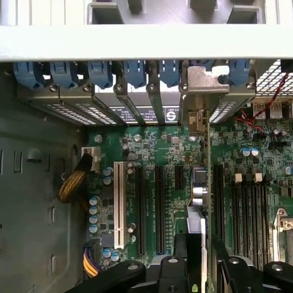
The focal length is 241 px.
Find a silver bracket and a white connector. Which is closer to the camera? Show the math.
Silver bracket: at (205, 85), depth ≈ 14.1 cm
White connector: at (119, 202), depth ≈ 24.2 cm
Comparison: 14.1 < 24.2
Answer: silver bracket
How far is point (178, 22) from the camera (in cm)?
28.6
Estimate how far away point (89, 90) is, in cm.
14.9
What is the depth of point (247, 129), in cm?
25.4
